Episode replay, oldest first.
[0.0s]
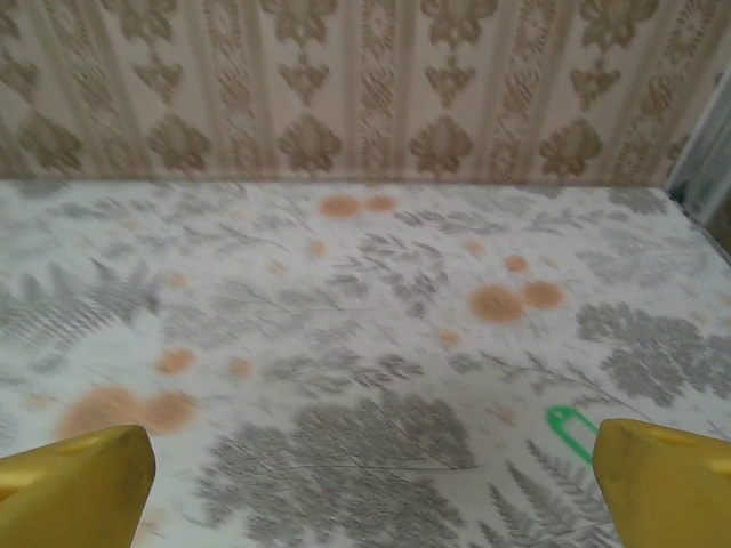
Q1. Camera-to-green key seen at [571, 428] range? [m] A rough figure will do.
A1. approx. 0.27m

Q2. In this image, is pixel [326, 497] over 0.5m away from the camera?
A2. no

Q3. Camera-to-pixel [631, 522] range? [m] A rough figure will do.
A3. approx. 0.08m

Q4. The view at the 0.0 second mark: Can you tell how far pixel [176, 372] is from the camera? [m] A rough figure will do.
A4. approx. 0.30m

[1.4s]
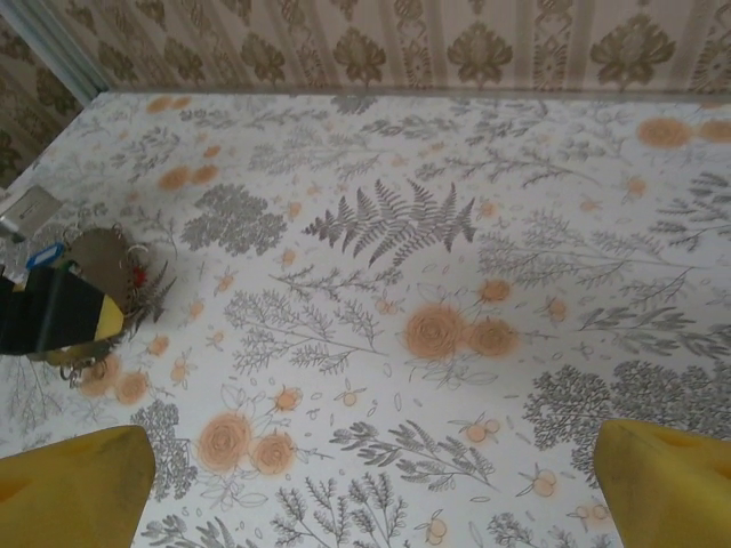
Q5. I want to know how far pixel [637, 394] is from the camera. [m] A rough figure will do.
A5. approx. 0.27m

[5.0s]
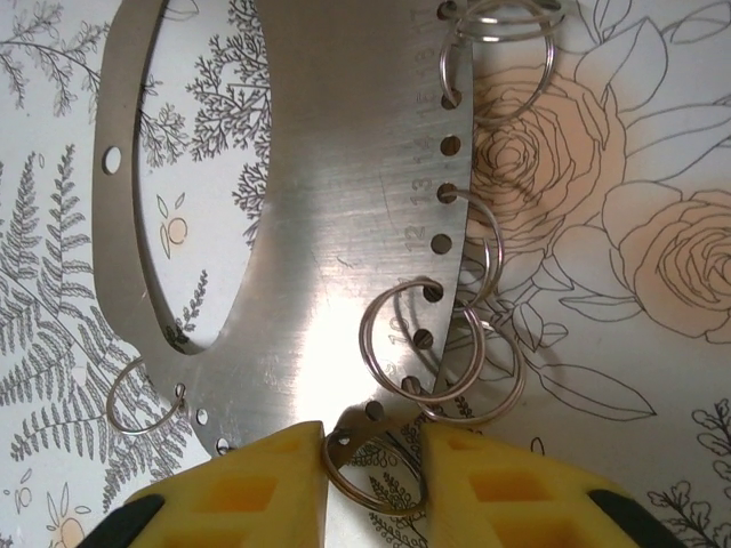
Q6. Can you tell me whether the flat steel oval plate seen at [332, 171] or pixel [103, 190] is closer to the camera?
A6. the flat steel oval plate seen at [332, 171]

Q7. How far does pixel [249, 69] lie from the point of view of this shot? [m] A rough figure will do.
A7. approx. 0.12m

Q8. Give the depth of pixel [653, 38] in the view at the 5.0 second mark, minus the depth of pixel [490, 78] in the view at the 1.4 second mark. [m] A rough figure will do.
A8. -0.40m

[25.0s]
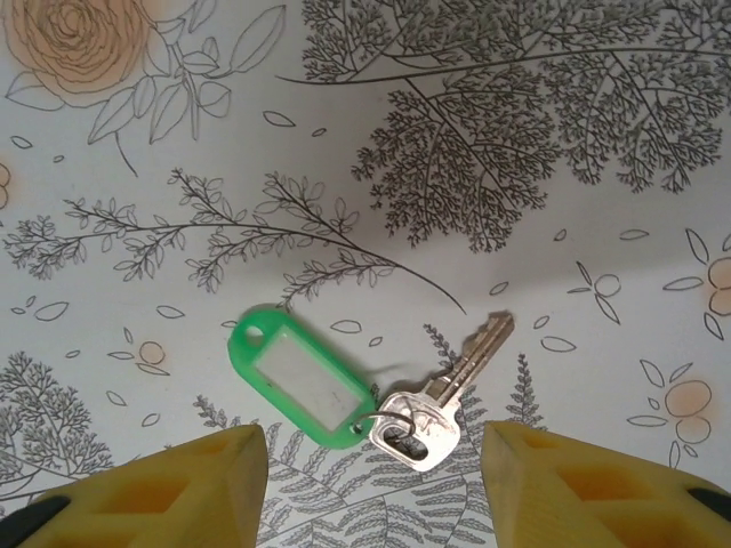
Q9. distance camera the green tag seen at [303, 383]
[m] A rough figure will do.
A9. approx. 0.13m

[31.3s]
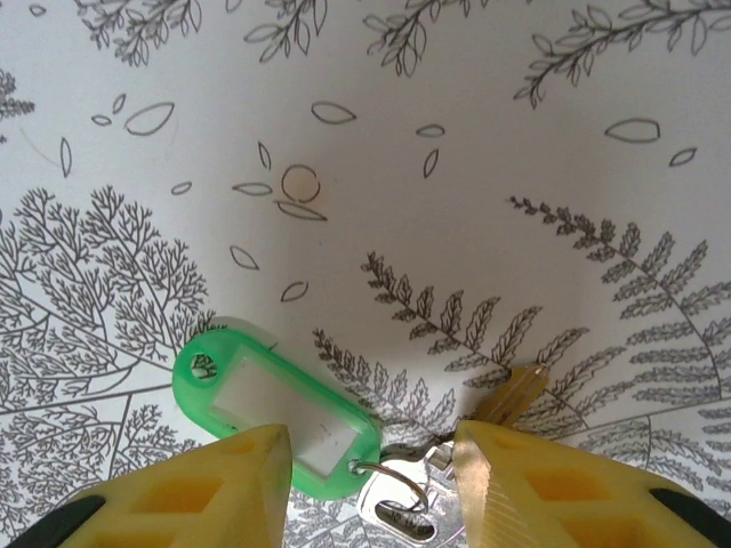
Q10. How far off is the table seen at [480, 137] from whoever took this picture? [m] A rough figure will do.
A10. approx. 0.08m

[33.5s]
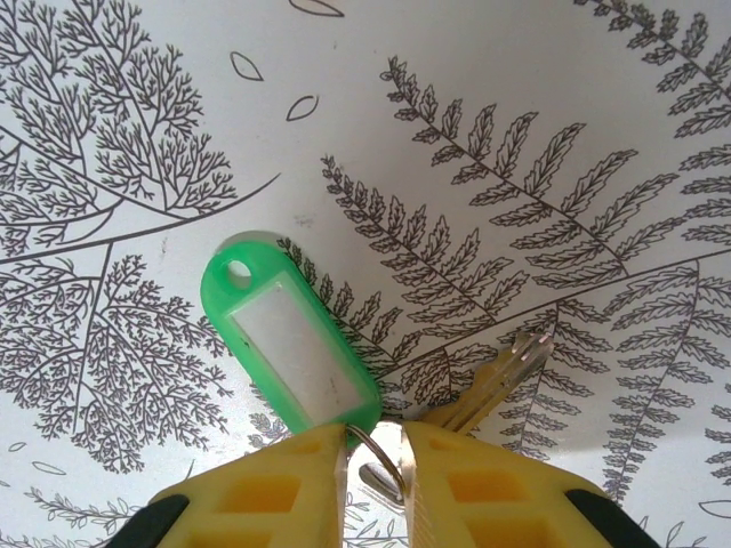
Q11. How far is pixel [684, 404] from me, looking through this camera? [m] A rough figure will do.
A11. approx. 0.09m

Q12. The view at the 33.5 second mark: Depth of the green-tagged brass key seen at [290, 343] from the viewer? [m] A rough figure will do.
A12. approx. 0.09m

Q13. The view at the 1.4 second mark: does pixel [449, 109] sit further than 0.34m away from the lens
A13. yes

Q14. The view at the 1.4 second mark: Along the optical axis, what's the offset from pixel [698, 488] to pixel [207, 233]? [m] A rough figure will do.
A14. approx. 0.39m

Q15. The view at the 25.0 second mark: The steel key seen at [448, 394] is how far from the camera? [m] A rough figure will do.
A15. approx. 0.13m

